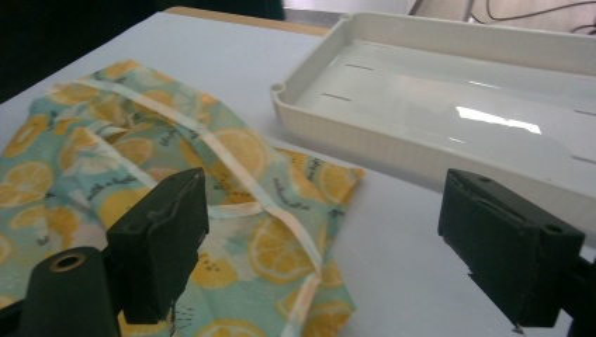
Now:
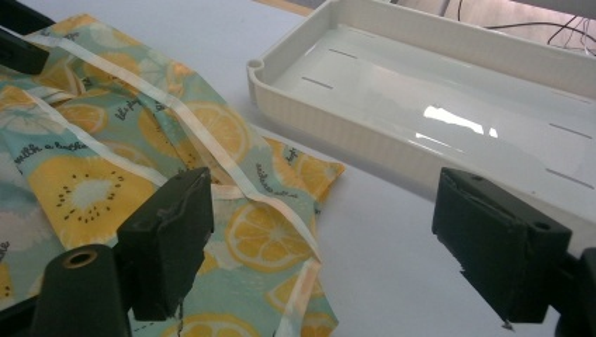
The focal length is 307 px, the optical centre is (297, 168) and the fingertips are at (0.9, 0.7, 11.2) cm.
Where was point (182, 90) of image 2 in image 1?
[209, 118]
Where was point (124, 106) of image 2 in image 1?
[166, 135]
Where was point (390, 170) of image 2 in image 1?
[409, 171]
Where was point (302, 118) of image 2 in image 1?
[324, 131]
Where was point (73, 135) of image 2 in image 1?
[125, 170]
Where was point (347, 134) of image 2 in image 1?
[366, 141]
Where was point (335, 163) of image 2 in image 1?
[355, 169]
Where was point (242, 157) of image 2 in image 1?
[261, 174]
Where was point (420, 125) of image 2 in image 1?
[439, 126]
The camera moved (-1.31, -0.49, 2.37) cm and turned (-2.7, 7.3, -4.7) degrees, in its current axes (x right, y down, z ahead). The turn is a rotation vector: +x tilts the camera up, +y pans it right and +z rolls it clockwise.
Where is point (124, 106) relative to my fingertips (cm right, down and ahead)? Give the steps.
In image 1: (166, 135)
Lens distortion: small
With the camera's turn undone = (166, 135) rotated by (2.7, -7.3, 4.7) degrees = (120, 104)
Parallax in x = 120 − 124 = -4 px, too small to triangulate
Depth by eye ≈ 19.7 cm
Right of the camera = (x − centre x) × depth / focal length = (124 − 297) × 19.7 / 307 = -11.1 cm
Down from the camera = (y − centre y) × depth / focal length = (106 − 168) × 19.7 / 307 = -4.0 cm
Offset = (right, down, depth) − fingertips = (-11.1, -4.0, 19.7) − (0.9, 0.7, 11.2) = (-12.0, -4.7, 8.5) cm
Between the fingers? no
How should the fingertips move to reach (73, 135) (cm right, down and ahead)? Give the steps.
In image 1: (125, 170)
Lens distortion: small
With the camera's turn undone = (125, 170) rotated by (2.7, -7.3, 4.7) degrees = (70, 138)
Parallax in x = 70 − 73 = -3 px, too small to triangulate
Depth by eye ≈ 17.3 cm
Right of the camera ≈ -12.8 cm
Down from the camera ≈ -1.9 cm
Offset = (right, down, depth) − fingertips = (-12.8, -1.9, 17.3) − (0.9, 0.7, 11.2) = (-13.7, -2.6, 6.1) cm
Between the fingers? no
